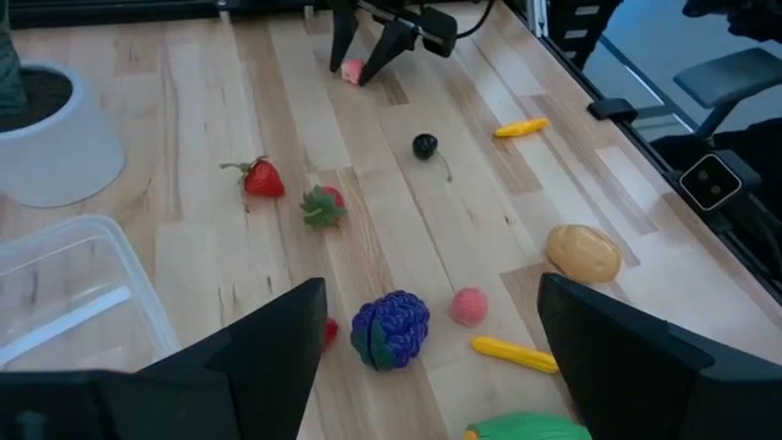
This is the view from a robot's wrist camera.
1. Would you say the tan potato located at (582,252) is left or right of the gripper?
That's right.
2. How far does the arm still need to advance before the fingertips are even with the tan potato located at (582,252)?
The tan potato located at (582,252) is 7.6 inches ahead.
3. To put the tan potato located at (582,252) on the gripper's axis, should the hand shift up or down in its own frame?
In the tool frame, the vertical direction toward the tan potato located at (582,252) is down.
